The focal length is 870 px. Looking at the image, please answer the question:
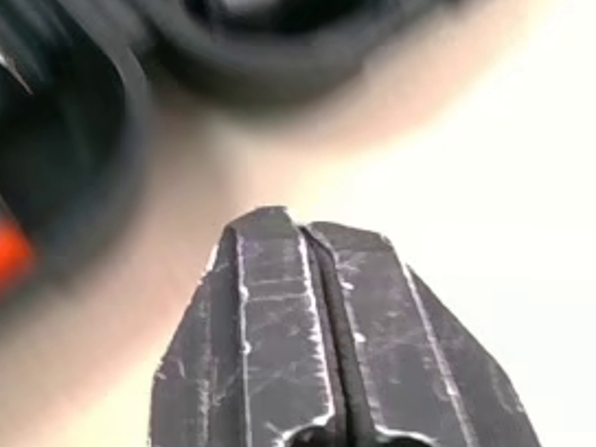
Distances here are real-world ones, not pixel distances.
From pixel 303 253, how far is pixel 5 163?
102 millimetres

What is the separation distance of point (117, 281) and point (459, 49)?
0.09m

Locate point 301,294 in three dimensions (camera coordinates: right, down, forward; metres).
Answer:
(0.000, 0.006, 0.078)

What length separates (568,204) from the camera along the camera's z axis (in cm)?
18.3

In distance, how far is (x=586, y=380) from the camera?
16.9 centimetres

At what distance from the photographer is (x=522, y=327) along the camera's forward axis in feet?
0.56

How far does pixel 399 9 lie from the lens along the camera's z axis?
173mm

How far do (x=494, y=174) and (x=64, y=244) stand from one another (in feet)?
0.29

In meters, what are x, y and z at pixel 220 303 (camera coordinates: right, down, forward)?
(-0.007, 0.007, 0.079)

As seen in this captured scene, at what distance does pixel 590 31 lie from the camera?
0.661ft

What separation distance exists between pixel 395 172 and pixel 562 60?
0.05 metres

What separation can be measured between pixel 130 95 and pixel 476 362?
10.1 cm

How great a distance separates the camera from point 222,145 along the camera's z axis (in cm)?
18.4

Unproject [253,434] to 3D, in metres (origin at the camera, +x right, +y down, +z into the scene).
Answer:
(-0.003, 0.015, 0.063)

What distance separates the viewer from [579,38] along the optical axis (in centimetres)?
20.0

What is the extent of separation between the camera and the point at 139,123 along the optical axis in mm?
156

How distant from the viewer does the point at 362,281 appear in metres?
0.08

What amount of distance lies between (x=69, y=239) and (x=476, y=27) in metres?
0.11
